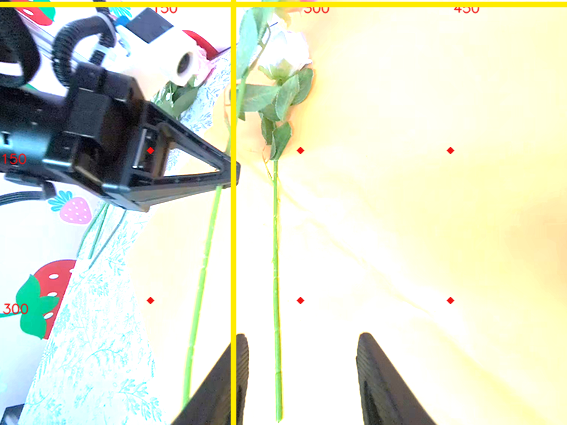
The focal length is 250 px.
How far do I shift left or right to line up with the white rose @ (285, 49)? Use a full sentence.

The side-to-side move that centers the gripper on the white rose @ (285, 49) is 0.7 in to the left.

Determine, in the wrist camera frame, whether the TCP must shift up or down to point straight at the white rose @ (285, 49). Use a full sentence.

To aim directly at the white rose @ (285, 49), the end effector must shift, in its own camera frame, up.

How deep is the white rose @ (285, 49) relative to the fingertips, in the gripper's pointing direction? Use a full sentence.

The gripper's remaining advance to be level with the white rose @ (285, 49) is 12.5 in.

